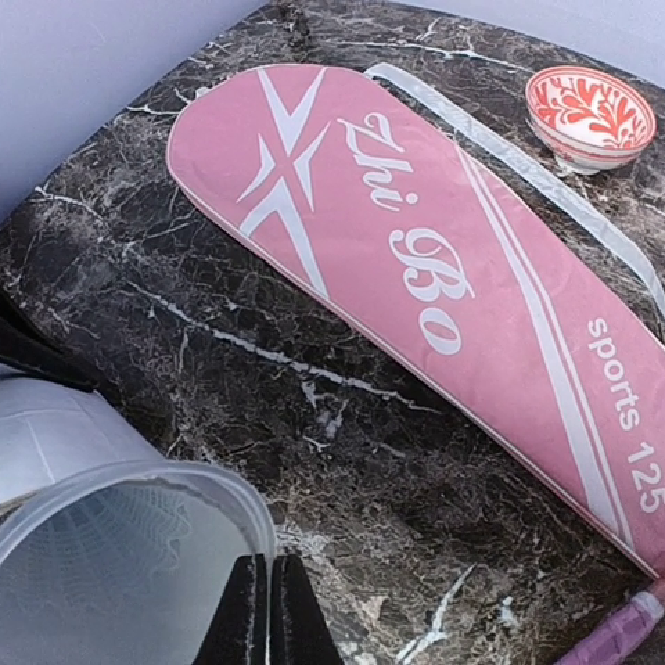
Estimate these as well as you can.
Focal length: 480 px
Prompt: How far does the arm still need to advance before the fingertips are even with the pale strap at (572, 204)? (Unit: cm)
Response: 26

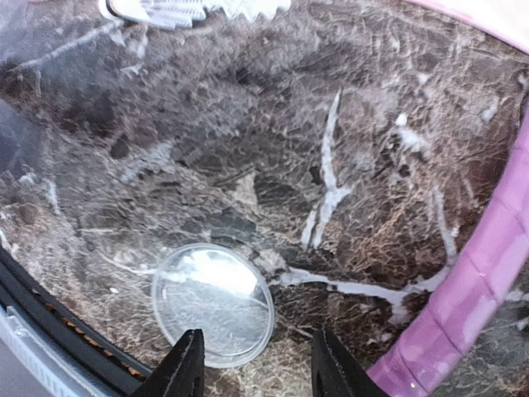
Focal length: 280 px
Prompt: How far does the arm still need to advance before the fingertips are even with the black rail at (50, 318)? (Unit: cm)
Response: 6

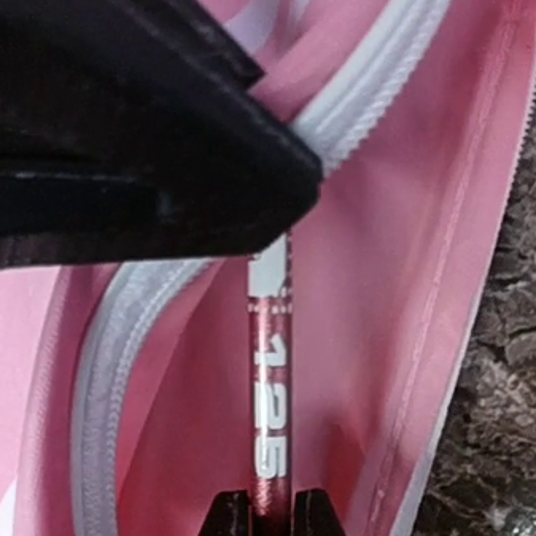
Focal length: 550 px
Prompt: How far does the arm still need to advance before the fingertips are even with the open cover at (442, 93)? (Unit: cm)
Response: 5

